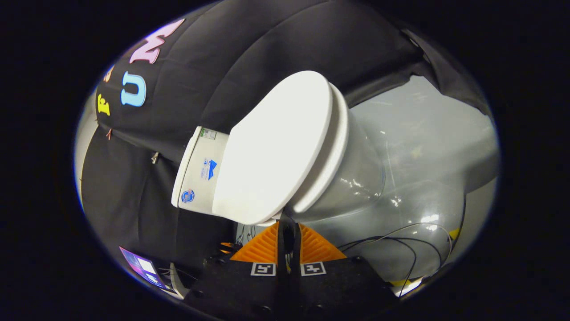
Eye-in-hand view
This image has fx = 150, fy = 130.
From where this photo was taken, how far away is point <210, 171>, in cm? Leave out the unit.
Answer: 48.9
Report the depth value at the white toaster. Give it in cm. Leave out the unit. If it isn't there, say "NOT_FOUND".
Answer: NOT_FOUND
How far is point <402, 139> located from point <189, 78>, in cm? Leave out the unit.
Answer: 89.5
